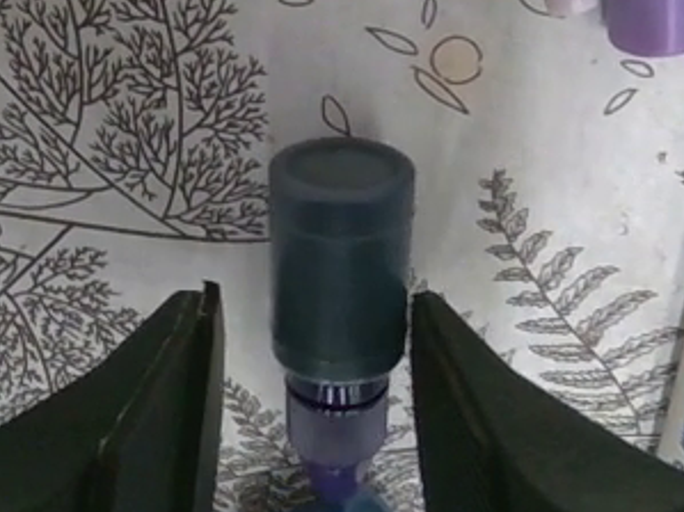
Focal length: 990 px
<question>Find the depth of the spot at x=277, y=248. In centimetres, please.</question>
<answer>13.7 cm</answer>
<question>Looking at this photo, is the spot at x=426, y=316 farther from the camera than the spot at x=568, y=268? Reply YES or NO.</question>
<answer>NO</answer>
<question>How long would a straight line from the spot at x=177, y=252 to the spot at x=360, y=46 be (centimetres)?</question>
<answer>4.5 cm</answer>
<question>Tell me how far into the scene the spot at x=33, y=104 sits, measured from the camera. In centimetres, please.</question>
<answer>14.4 cm</answer>
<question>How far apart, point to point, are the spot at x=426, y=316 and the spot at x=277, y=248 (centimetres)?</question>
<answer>2.3 cm</answer>
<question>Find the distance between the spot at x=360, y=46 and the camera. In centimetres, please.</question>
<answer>13.9 cm</answer>
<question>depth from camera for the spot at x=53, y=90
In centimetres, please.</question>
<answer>14.3 cm</answer>
